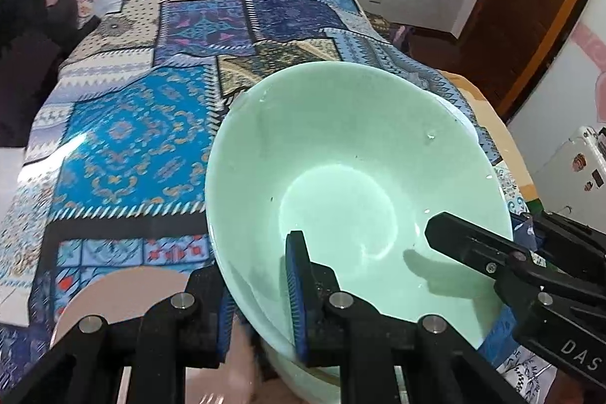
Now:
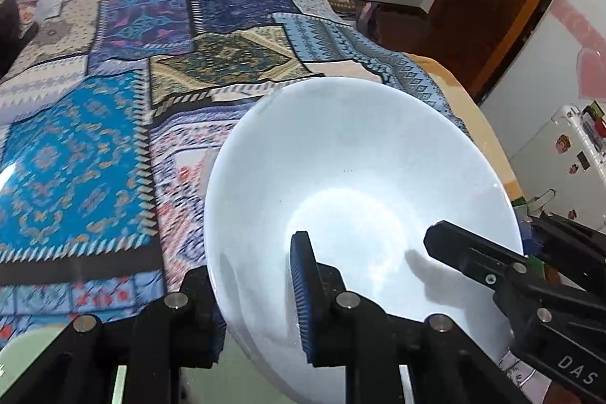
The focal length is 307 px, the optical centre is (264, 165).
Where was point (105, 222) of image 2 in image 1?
[181, 188]
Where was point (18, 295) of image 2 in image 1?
[85, 248]
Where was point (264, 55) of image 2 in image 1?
hidden
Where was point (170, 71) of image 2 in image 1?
[237, 69]
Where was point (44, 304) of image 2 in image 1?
[112, 256]
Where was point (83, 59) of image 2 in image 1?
[149, 51]
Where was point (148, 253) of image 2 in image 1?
hidden
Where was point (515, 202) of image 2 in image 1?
[529, 203]
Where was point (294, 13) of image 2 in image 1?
[342, 29]
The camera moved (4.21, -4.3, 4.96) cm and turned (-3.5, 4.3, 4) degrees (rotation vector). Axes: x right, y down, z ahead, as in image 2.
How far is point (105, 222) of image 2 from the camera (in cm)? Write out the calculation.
Same point in image 1: (181, 188)
Lens distortion: too large to triangulate
Depth ≈ 26.6 cm
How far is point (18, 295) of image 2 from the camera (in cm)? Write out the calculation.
Same point in image 1: (85, 248)
Lens distortion: too large to triangulate
Depth ≈ 19.9 cm
